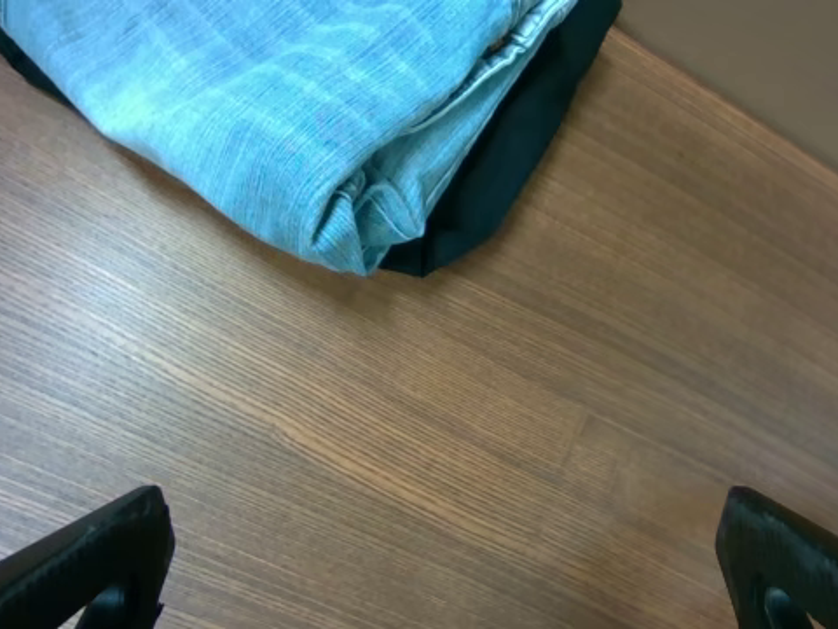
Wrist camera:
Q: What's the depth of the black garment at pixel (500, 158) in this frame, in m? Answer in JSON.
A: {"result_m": 0.339}
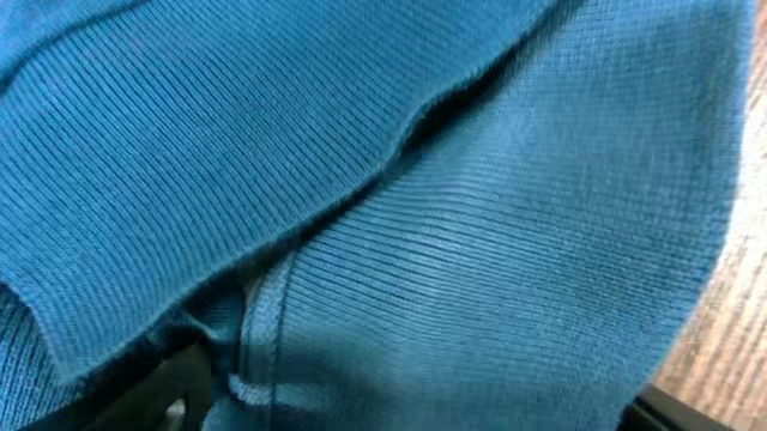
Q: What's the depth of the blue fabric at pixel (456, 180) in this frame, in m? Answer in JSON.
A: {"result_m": 0.092}
